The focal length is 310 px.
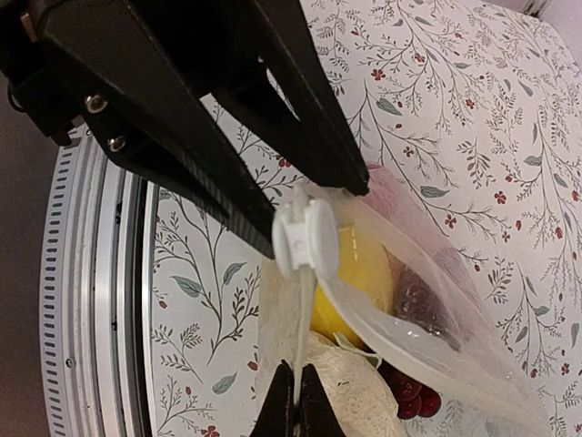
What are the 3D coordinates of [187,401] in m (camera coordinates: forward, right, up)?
(0.249, -0.100, -0.177)

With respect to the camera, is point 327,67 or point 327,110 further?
point 327,67

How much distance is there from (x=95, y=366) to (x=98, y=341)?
0.096ft

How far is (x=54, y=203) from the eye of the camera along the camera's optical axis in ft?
0.991

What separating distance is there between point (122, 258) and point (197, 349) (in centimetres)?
12.1

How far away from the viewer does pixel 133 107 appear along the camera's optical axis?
0.057m

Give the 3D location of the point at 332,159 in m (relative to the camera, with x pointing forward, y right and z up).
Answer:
(0.086, 0.011, 0.016)

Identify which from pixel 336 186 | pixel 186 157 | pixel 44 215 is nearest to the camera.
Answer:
pixel 186 157

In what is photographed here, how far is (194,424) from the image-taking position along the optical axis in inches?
9.55

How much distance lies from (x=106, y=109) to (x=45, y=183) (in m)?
0.347

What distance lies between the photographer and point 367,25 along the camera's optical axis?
1.219 feet

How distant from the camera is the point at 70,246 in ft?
0.944

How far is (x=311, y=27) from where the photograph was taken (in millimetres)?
368

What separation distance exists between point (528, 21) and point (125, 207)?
75.5 centimetres

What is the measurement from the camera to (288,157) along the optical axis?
0.105 m

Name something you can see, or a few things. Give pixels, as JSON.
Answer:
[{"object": "white slider", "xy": [305, 237]}, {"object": "zipper", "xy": [303, 319]}]

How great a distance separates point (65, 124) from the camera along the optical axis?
9.1cm

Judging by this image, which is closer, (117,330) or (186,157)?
(186,157)
